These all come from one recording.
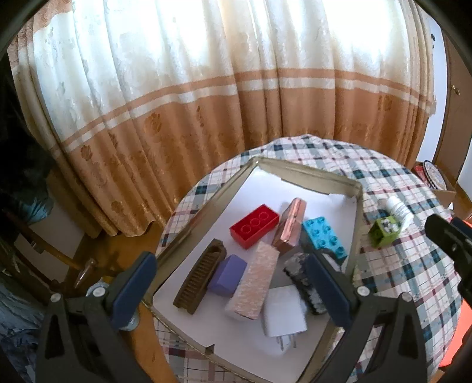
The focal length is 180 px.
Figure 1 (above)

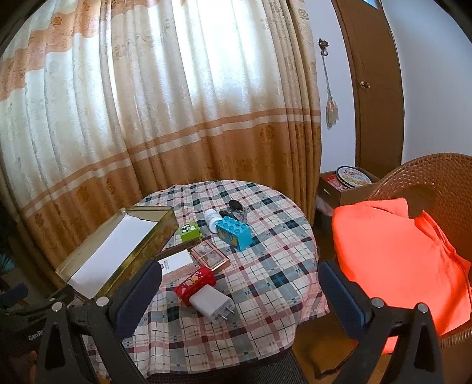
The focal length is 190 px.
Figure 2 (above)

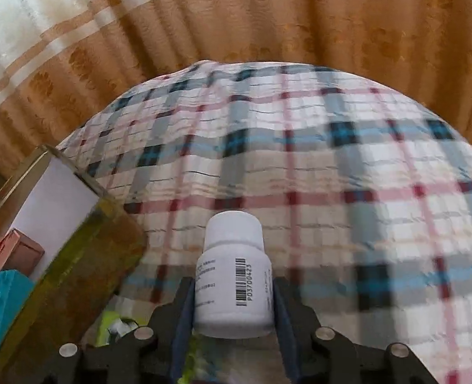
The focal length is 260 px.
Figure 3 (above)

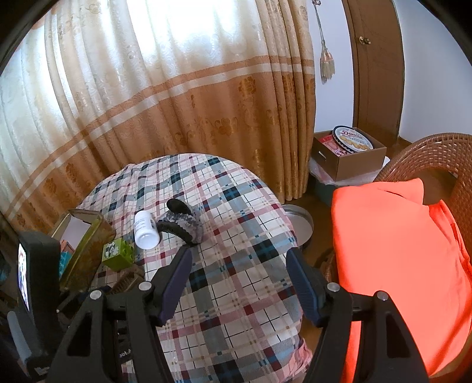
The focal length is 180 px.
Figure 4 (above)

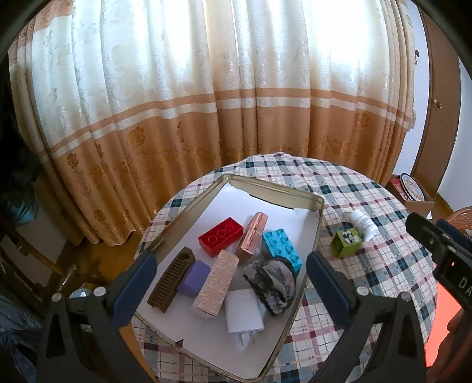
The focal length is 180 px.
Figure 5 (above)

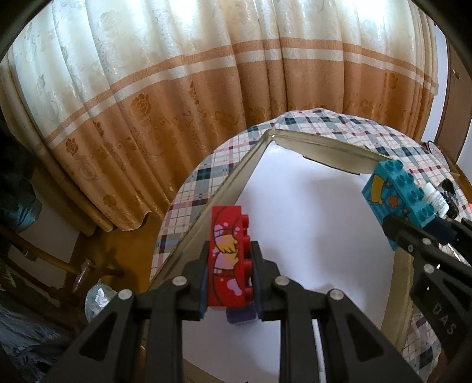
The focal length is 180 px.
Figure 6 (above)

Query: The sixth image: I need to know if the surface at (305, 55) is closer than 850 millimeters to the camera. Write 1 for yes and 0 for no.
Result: 1
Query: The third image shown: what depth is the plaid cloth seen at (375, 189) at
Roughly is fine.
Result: 138 millimeters.
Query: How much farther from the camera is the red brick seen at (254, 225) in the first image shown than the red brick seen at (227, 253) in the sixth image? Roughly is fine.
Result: 135 millimeters.
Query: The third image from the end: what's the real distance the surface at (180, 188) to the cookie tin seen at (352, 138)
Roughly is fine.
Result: 924 millimeters.
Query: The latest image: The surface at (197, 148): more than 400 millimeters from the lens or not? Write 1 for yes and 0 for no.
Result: 1
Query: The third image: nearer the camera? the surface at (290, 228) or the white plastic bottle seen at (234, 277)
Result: The white plastic bottle seen at (234, 277).
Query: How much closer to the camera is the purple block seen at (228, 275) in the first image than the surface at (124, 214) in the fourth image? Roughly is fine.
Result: 134 millimeters.
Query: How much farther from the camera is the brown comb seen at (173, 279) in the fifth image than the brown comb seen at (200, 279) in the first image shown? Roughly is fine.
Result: 29 millimeters.
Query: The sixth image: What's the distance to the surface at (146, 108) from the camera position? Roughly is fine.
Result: 486 millimeters.
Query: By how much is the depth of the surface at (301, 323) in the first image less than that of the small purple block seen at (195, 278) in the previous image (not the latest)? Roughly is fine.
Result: 63 millimeters.
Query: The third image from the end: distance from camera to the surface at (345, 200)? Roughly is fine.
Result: 344 millimeters.
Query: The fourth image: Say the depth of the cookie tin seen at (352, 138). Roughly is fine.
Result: 790 millimeters.
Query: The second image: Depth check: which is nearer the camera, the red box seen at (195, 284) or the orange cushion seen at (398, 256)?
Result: The red box.
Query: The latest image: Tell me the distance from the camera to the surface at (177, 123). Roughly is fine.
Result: 587 millimeters.
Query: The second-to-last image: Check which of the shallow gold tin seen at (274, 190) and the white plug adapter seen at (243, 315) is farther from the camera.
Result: The shallow gold tin.
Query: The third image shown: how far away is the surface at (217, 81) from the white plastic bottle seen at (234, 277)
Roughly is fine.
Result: 222 millimeters.
